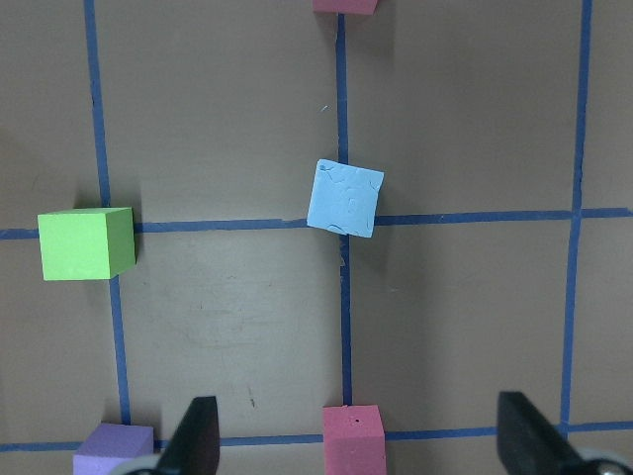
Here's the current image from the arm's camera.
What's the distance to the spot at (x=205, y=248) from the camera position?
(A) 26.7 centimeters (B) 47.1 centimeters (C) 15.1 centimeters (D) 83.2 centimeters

(B)

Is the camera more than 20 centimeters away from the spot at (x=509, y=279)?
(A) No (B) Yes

(B)

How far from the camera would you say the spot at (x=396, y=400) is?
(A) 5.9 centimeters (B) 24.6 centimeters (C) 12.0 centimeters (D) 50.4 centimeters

(D)

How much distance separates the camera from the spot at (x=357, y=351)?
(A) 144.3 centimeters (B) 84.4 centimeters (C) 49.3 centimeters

(C)

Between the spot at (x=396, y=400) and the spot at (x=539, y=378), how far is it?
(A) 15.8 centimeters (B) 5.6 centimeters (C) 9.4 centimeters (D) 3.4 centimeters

(A)

